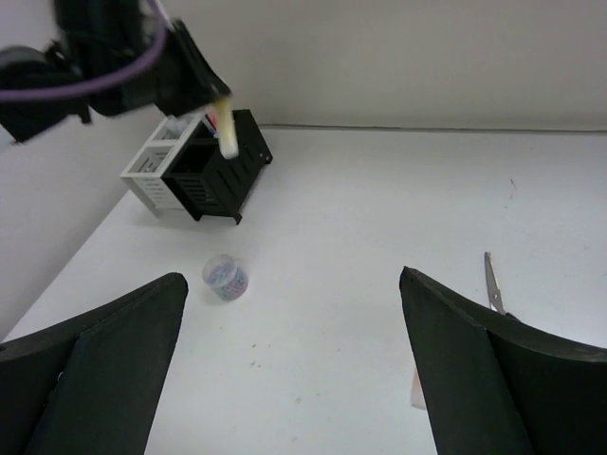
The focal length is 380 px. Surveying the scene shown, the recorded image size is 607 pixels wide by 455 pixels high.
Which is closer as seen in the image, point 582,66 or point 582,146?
point 582,66

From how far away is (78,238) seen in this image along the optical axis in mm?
870

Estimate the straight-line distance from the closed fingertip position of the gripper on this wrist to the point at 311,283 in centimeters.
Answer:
44.6

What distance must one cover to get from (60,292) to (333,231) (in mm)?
580

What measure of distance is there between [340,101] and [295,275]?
40.1cm

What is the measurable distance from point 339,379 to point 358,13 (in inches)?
22.71

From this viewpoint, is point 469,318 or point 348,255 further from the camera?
point 348,255

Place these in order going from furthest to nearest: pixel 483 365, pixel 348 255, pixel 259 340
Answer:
pixel 348 255, pixel 259 340, pixel 483 365

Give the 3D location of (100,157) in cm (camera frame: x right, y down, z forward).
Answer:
(-49.3, -17.4, 89.3)

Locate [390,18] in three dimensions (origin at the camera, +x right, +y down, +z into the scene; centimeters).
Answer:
(14.0, -34.8, 61.1)

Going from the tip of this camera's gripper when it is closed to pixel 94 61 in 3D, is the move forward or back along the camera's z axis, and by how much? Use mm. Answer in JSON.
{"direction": "forward", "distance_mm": 181}

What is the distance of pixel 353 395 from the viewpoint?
18.44 inches

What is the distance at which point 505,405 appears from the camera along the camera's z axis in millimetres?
71

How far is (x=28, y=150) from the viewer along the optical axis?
76.3 cm

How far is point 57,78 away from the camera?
314 mm

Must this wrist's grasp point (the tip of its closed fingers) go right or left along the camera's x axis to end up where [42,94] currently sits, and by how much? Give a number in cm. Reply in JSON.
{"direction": "left", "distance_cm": 21.4}

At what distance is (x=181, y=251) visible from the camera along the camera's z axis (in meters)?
0.728

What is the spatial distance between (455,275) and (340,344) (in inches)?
7.42

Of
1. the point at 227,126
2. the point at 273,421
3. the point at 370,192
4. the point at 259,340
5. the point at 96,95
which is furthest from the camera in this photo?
the point at 370,192

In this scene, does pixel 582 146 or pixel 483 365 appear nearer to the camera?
pixel 483 365

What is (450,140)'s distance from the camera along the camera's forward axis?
27.06 inches

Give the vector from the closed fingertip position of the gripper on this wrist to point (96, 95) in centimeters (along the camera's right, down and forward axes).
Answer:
(-19.0, -14.5, 19.7)

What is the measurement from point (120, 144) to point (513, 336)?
102.2 centimetres

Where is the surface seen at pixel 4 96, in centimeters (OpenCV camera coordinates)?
(-24.0, -10.7, 29.5)

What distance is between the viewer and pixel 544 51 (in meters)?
0.556

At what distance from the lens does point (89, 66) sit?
1.083ft

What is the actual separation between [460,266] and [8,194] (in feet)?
2.789
